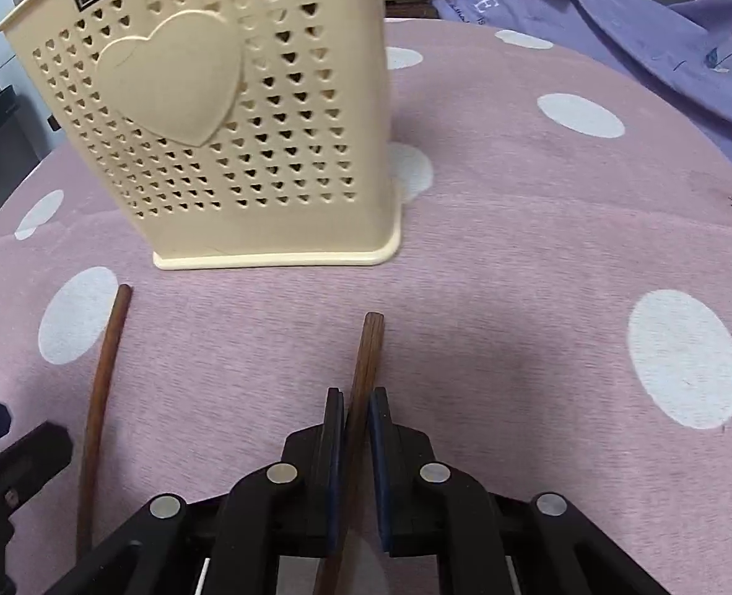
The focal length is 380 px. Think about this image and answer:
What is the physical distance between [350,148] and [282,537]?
0.375 ft

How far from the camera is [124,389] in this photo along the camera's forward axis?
0.474ft

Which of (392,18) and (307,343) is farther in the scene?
(392,18)

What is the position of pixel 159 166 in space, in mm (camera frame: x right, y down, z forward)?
(-83, -53, 131)

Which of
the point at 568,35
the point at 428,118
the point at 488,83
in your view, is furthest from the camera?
the point at 568,35

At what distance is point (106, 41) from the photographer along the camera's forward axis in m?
0.080

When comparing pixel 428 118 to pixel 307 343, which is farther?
pixel 428 118

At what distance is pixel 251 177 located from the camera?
13.4cm

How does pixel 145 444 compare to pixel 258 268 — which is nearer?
pixel 145 444

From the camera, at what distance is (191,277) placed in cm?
17.8

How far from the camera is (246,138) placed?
0.119 metres

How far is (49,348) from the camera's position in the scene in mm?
163

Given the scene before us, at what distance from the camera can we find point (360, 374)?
0.443 feet

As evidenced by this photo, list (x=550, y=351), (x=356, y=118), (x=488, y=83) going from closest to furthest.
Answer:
(x=356, y=118)
(x=550, y=351)
(x=488, y=83)

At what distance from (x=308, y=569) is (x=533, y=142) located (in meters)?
0.252

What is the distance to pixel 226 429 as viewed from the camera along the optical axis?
13.1 cm

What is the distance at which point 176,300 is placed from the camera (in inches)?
6.72

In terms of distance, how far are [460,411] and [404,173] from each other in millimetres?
134

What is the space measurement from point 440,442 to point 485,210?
0.115m

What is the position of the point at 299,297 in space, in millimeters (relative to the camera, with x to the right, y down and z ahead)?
(-29, 0, 162)

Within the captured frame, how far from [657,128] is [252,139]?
310 mm

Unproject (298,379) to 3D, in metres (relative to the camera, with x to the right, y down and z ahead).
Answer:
(-0.025, 0.031, 0.140)

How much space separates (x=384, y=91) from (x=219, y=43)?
0.179 ft
